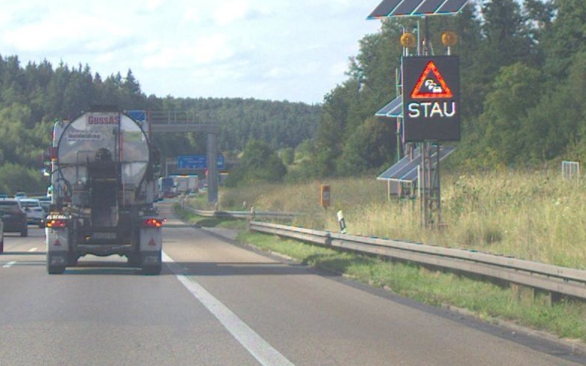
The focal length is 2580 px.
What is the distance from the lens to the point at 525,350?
2812cm

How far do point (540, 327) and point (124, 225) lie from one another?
873 inches

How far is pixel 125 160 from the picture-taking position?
54.4m

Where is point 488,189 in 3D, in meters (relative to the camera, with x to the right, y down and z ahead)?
(4.89, 0.16, 65.31)

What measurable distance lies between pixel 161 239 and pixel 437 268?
6.60 meters

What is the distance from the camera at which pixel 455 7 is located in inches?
2461

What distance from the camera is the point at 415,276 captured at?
47548 mm

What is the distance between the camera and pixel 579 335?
96.9ft

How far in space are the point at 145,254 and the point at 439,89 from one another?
11.2 metres

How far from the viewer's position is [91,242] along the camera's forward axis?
2270 inches

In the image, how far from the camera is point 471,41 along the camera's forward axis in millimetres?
62360

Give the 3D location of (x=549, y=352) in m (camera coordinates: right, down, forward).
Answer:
(2.73, 1.80, 27.76)

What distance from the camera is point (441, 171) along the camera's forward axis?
207 feet

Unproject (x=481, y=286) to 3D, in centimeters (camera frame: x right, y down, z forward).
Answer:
(306, 168, 4222)

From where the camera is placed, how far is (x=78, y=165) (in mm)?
54231
